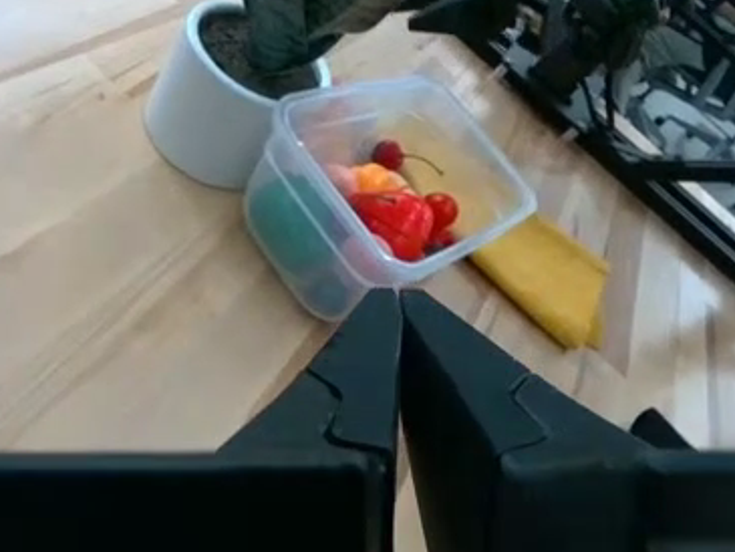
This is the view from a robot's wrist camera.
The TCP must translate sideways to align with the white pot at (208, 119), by 9.0 centimeters left.
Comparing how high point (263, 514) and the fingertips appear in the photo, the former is lower.
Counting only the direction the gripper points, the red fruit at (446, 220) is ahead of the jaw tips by 32.6 centimeters.
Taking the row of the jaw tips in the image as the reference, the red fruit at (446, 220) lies above it.
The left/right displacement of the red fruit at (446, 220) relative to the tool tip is 5.6 centimeters right.
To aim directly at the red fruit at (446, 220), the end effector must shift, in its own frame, down.
